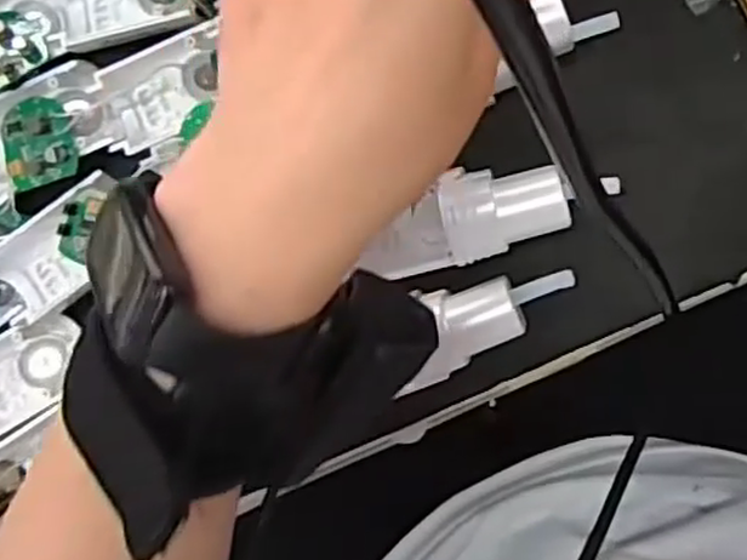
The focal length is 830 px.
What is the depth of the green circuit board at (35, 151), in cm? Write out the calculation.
Endpoints: (27, 98), (49, 185)
Physical size ≈ 3.5 cm
Apparent size = sqrt((49 - 27)^2 + (185 - 98)^2) = 90 px
Distance = focal length * physical size / apparent size = 830 * 3.5 / 90 = 32.3 cm
